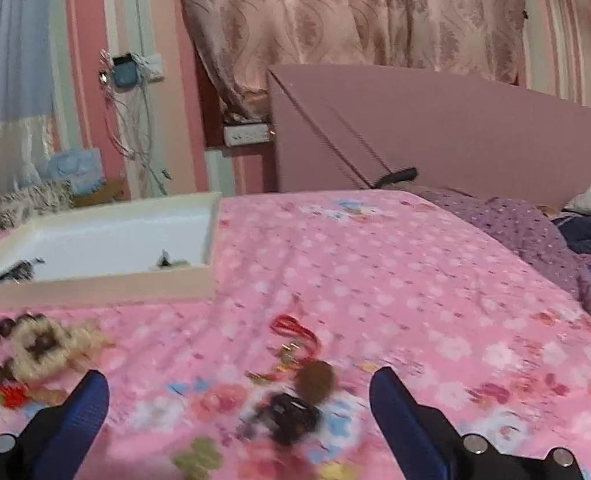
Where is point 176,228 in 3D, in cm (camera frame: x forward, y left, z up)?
(47.7, 16.5, 1.8)

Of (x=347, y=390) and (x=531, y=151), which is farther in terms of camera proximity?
(x=531, y=151)

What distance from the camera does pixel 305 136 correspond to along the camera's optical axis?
3.570ft

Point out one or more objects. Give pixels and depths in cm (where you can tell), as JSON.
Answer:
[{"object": "purple quilt", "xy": [541, 244], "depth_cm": 78.0}, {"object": "box", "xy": [87, 290], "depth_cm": 28.8}, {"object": "red cord charm", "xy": [297, 334]}, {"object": "black trinket", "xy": [282, 420], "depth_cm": 17.3}, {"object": "pink headboard", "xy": [438, 129], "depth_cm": 116.7}]

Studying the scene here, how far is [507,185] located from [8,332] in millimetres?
1553

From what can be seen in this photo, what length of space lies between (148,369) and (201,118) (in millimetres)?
1056

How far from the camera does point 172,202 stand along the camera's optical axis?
1.667 ft

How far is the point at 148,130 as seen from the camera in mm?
1103

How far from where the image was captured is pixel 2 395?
17.2 centimetres

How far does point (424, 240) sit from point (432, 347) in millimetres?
201

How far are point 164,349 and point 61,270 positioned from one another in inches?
9.03

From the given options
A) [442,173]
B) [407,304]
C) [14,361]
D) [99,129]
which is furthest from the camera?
[442,173]

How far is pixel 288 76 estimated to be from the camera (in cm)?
105.5

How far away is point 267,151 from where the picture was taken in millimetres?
1201

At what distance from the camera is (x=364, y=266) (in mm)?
351

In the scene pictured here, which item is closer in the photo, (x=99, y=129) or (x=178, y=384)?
(x=178, y=384)

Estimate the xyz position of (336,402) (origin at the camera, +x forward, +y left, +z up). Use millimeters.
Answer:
(195, -27, -95)

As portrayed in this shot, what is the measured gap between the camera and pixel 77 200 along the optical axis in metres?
0.870
